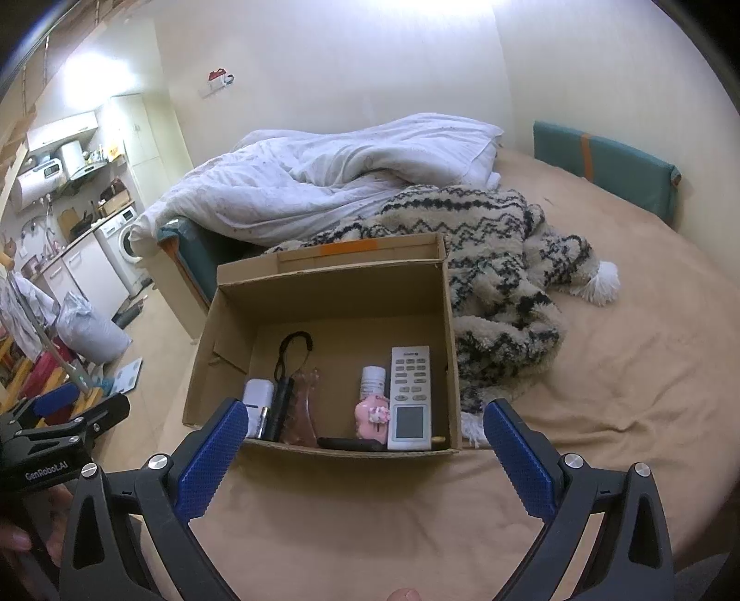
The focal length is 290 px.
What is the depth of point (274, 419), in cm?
31.9
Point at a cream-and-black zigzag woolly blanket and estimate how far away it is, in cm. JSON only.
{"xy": [500, 259], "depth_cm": 37.8}
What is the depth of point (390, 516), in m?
0.229
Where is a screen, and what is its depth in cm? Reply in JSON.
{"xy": [409, 422], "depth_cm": 27.3}
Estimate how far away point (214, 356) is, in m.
0.317
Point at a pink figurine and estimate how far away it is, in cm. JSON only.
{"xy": [371, 416], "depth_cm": 27.5}
